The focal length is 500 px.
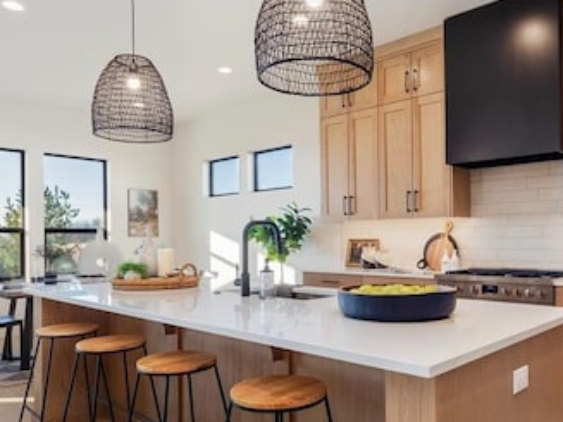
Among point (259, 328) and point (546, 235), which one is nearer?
point (259, 328)

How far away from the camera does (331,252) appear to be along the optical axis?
5438 millimetres

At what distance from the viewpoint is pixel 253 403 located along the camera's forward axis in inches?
61.0

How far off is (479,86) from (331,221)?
7.28ft

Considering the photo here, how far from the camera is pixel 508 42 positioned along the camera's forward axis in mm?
3548

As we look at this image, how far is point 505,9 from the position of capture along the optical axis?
3566 mm

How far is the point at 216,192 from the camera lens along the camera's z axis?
23.3ft

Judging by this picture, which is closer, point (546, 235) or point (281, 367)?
point (281, 367)

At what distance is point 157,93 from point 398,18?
2111 mm

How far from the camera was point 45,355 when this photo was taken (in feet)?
10.7

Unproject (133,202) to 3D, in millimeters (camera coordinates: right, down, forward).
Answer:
(-2059, -101, 7378)

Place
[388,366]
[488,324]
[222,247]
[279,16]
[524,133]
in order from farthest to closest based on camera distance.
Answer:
[222,247] → [524,133] → [279,16] → [488,324] → [388,366]

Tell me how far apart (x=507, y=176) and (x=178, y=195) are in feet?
16.5

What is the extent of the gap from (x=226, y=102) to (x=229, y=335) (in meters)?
5.36

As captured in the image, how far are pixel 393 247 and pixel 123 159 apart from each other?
4244 mm

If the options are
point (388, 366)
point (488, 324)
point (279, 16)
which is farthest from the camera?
point (279, 16)

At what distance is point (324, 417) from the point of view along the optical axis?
6.29 feet

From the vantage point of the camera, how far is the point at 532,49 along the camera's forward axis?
3.43m

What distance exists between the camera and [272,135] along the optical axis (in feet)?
20.0

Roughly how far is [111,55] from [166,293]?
3152 millimetres

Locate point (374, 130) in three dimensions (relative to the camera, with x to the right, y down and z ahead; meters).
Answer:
(0.86, -0.73, 4.58)

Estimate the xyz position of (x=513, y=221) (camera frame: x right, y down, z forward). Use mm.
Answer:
(1894, 87, 3934)

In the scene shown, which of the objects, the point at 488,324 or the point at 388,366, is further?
the point at 488,324
